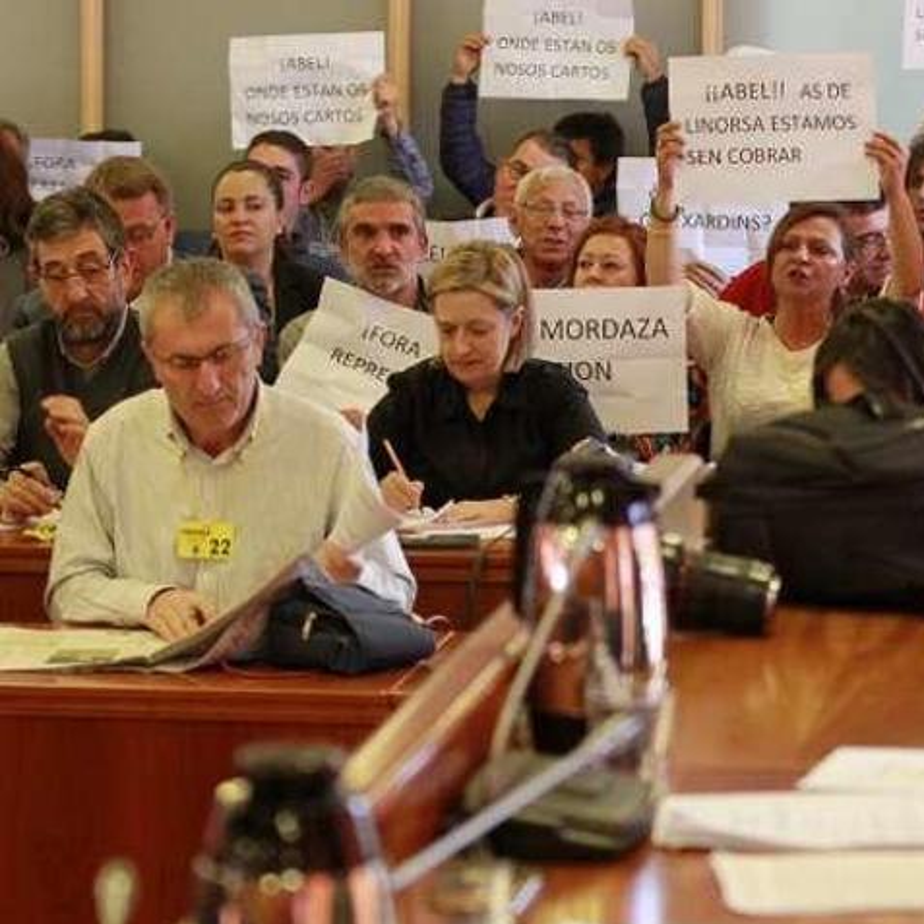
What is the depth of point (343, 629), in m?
7.212
